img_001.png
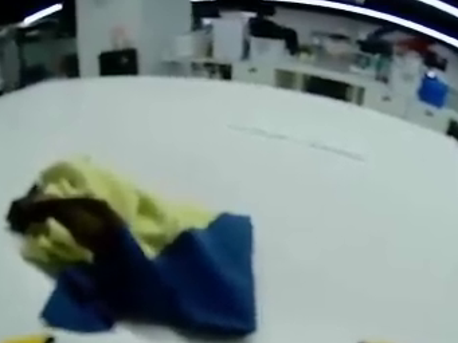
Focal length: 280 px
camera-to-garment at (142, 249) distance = 18 centimetres.
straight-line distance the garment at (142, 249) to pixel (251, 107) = 63 centimetres.
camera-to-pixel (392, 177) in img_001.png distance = 43 centimetres.
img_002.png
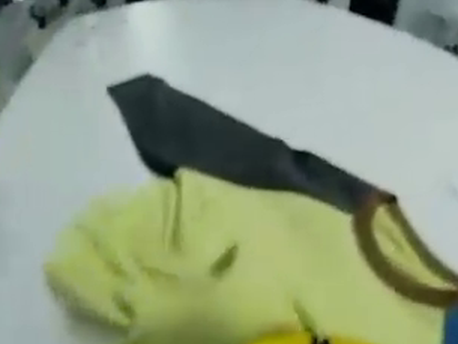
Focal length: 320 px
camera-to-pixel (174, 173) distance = 33 centimetres.
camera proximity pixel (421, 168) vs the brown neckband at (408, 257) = The brown neckband at (408, 257).
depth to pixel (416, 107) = 44 centimetres.
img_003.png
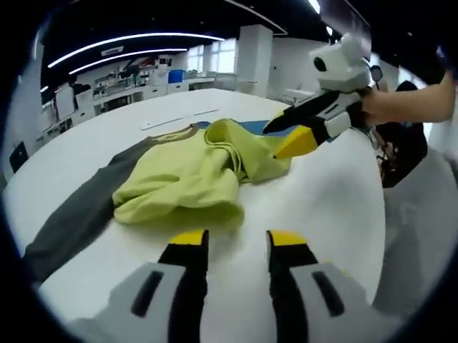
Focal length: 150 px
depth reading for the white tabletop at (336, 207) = 18 centimetres.
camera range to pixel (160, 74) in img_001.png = 305 centimetres.
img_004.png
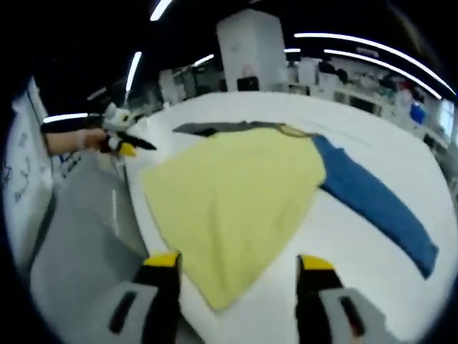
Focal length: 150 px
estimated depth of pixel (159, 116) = 107 centimetres.
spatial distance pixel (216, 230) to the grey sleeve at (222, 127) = 41 centimetres.
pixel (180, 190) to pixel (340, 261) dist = 29 centimetres.
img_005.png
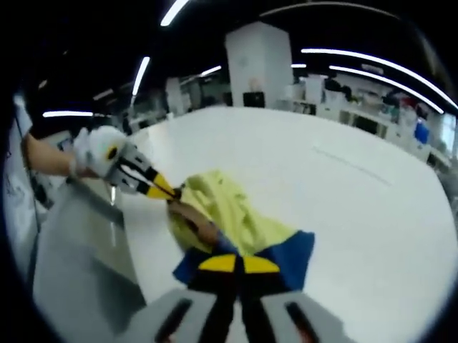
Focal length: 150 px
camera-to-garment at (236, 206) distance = 22 centimetres.
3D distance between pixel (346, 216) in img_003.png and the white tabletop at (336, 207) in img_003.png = 2 centimetres.
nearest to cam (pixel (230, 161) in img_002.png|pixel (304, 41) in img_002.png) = Pixel (230, 161) in img_002.png.
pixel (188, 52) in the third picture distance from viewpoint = 513 centimetres.
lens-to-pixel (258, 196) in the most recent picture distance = 30 centimetres.
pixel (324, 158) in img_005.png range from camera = 40 centimetres.
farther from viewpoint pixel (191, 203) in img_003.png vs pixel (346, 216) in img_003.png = Pixel (346, 216) in img_003.png.
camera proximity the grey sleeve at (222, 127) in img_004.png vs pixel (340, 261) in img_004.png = Pixel (340, 261) in img_004.png.
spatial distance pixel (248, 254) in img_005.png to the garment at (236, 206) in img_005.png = 7 centimetres.
